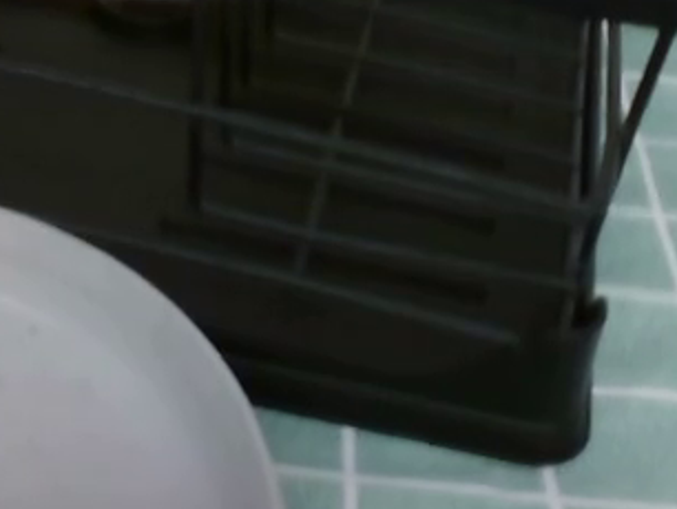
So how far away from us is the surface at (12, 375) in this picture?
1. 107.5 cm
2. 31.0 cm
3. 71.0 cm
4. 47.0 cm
2
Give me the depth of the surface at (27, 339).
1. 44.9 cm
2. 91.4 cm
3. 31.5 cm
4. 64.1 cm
3
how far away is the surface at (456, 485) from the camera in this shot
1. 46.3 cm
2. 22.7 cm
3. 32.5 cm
3
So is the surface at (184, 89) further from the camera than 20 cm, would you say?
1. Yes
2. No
1
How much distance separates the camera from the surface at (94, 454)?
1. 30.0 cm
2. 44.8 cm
1
